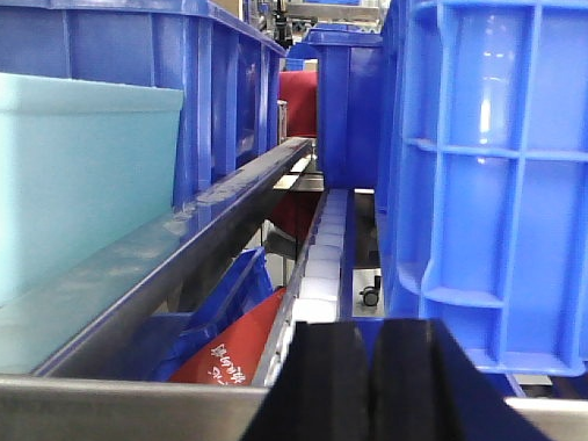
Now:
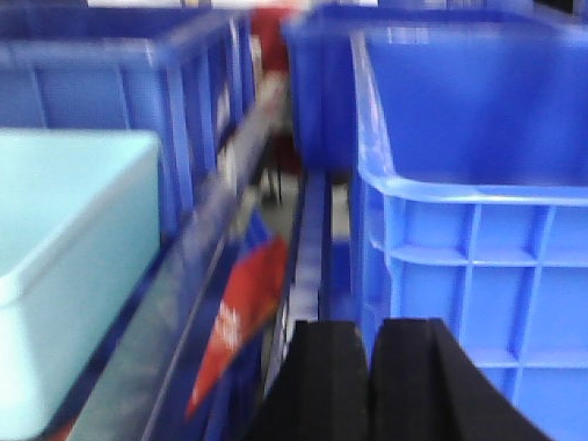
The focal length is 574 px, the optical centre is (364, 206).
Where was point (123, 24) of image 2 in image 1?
hidden
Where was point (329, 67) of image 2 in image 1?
[358, 76]
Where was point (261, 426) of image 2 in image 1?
on the gripper
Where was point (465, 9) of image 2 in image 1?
hidden
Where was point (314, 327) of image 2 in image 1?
on the gripper
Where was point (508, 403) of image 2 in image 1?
on the gripper
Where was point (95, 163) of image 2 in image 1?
hidden
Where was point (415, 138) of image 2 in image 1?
hidden
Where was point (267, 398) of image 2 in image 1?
on the gripper
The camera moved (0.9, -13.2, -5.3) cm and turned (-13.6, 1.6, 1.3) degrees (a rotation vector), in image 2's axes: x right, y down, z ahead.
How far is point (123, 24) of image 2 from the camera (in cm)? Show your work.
In image 1: hidden, so can't triangulate
Estimated depth ~ 74.5 cm
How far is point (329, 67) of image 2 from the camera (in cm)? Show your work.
In image 1: (358, 76)
Lens distortion: small
Corrected for the turn = (358, 76) rotated by (13.6, -1.6, -1.3) degrees = (336, -78)
Disparity in y = -78 - 67 = -145 px
Pixels from centre = -78 - 206 = -284 px
Depth = (focal length * move down - pixels from centre * move ahead) / disparity = (574 * (-13.2) - (-284) * (-5.3)) / (-145) = (-7576.8 - 1505.2) / (-145) = -9082 / (-145) = 62.6 cm
